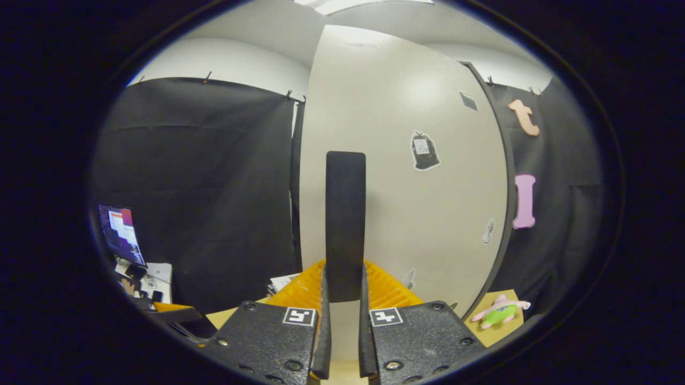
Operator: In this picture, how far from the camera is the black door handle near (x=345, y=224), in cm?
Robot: It's 12.8 centimetres away.
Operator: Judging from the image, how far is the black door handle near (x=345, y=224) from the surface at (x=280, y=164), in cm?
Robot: roughly 109.7 centimetres
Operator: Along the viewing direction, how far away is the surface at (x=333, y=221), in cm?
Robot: Close to 12.7 centimetres.
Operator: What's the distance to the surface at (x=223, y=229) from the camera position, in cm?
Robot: About 82.1 centimetres.
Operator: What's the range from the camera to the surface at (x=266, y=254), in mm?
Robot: Looks like 989 millimetres.
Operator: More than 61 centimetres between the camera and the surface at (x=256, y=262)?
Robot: Yes.
